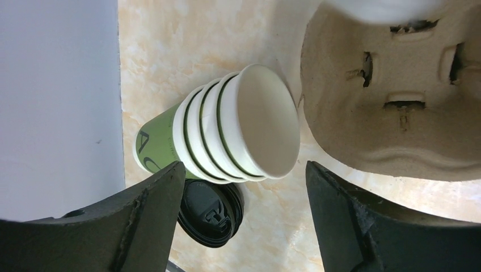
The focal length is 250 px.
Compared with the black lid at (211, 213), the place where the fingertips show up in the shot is higher.
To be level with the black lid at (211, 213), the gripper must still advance 3.7 cm.
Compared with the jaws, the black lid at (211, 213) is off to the left.
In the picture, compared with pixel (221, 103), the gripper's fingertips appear lower.
